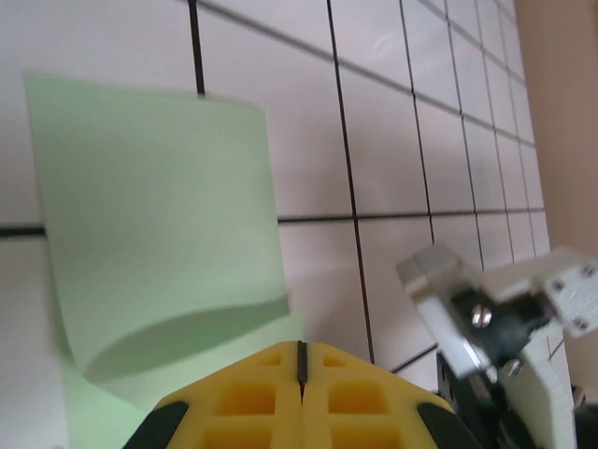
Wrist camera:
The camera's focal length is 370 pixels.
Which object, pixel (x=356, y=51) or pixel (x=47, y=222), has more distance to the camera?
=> Pixel (x=356, y=51).
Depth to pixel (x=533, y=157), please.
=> 56 centimeters from the camera.
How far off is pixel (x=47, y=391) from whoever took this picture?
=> Roughly 11 centimeters from the viewpoint.
